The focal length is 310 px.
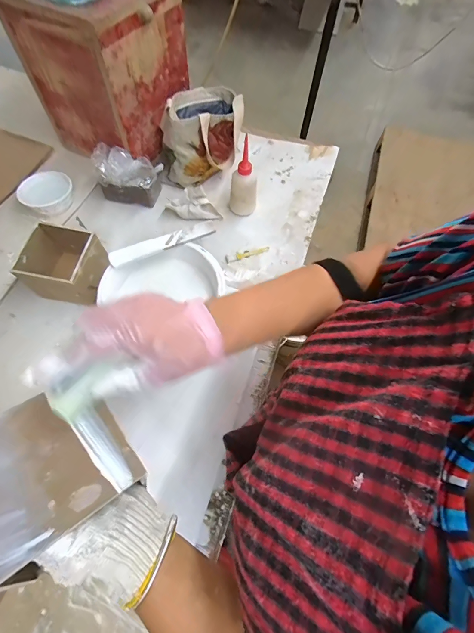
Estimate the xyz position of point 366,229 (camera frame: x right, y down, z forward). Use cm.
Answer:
(63.8, -42.7, 151.0)

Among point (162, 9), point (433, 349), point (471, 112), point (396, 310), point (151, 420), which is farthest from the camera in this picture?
point (471, 112)

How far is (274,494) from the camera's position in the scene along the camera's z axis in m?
0.199

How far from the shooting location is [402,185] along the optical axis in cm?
155.8

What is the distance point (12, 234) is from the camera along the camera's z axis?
68.0 centimetres

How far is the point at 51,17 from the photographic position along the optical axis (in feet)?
1.743

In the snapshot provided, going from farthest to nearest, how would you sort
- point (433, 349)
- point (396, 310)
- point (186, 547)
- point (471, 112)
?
point (471, 112) > point (186, 547) > point (396, 310) > point (433, 349)

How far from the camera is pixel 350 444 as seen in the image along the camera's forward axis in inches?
6.86

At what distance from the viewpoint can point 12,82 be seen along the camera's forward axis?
0.946m

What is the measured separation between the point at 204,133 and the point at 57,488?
0.689 meters

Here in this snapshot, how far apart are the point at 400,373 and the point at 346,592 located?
0.110 meters

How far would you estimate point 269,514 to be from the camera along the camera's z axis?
0.196m

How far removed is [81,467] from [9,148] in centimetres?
89.7

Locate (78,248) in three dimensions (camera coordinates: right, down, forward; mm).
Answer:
(-330, -142, 637)

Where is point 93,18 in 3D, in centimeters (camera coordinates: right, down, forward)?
(-23.9, -49.4, 50.9)

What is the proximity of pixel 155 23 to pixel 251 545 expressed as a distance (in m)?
0.827

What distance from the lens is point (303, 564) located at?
6.54 inches

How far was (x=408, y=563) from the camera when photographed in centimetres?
13.2

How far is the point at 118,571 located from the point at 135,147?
0.759 m

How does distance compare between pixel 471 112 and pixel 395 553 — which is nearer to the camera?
pixel 395 553

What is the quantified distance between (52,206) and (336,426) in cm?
74.6

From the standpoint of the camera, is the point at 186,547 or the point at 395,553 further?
the point at 186,547

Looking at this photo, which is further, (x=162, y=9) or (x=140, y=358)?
(x=162, y=9)
